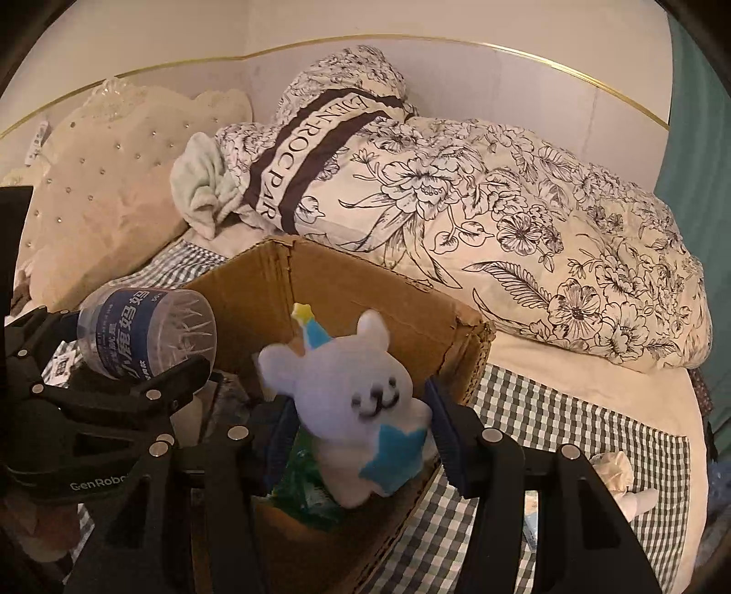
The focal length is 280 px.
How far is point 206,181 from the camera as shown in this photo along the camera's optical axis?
1.736ft

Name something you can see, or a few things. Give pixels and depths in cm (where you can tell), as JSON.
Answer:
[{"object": "white plush bear", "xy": [361, 402], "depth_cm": 8.5}, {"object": "floral duvet", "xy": [503, 220], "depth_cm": 34.8}, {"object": "beige cushion", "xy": [105, 183]}]

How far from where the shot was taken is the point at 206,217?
0.534m

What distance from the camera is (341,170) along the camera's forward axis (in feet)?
1.269

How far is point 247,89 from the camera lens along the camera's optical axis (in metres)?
1.160

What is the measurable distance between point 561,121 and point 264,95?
1.423m

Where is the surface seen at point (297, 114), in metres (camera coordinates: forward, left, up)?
(0.414, 0.122, 0.347)

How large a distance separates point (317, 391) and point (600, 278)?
0.449 m

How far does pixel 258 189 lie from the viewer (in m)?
0.433

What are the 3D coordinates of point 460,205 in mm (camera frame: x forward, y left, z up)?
(364, -134, 143)

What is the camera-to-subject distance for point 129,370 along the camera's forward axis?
0.355 ft

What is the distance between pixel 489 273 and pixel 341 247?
212mm

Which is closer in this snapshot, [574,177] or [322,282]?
[322,282]

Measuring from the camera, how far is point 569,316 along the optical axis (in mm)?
325

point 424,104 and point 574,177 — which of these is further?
point 424,104

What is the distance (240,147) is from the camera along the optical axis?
0.451 meters

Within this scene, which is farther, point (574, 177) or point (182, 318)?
point (574, 177)

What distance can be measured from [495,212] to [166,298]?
1.286 ft
